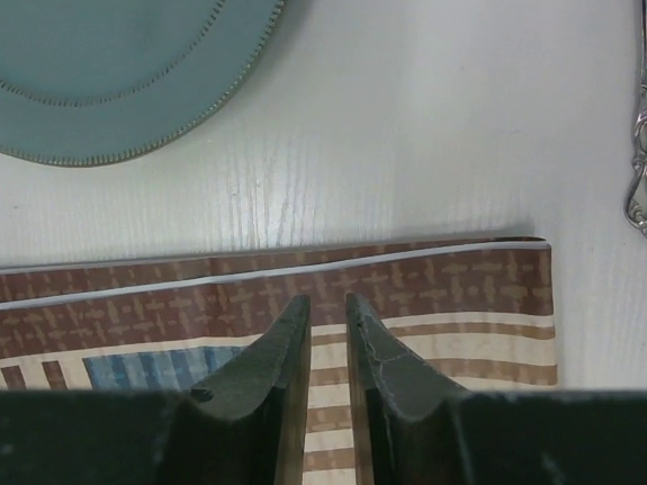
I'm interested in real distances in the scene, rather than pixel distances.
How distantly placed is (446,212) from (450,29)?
7.5 centimetres

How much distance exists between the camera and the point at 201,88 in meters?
0.207

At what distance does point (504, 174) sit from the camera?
204 mm

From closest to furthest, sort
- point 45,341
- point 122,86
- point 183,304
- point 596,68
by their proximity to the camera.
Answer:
point 596,68, point 122,86, point 183,304, point 45,341

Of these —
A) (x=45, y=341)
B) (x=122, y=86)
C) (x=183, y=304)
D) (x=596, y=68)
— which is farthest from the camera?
(x=45, y=341)

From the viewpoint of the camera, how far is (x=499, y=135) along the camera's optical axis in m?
0.201

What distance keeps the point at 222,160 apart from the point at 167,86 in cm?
3.9

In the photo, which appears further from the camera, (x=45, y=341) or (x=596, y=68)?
(x=45, y=341)

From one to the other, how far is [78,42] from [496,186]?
19.8 cm

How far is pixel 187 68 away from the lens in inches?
8.22

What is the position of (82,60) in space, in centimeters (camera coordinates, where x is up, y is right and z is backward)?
(8.3, -11.0, -22.3)

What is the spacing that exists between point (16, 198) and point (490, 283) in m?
0.237

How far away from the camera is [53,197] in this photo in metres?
0.247

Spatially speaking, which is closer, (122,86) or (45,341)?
(122,86)

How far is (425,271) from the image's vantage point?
0.216 meters

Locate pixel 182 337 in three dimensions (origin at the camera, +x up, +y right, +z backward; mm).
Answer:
(-48, -71, -246)

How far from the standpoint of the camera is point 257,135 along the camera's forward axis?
0.722 feet

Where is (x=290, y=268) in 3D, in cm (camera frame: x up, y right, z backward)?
(-1.2, -1.5, -22.8)

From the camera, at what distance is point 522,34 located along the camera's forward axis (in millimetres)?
193

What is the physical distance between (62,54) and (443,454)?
0.248 m

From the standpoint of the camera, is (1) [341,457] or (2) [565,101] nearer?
(2) [565,101]

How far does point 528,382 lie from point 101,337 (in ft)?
0.693

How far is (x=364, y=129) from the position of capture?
21.1cm
